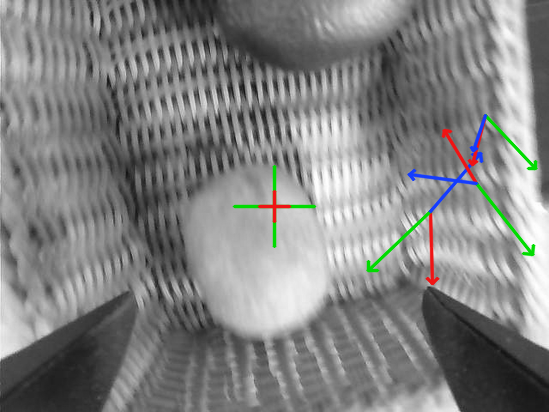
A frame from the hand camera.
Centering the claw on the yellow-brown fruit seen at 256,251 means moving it 10 mm to the left and 4 mm up.
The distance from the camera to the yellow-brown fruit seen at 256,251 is 147 mm.
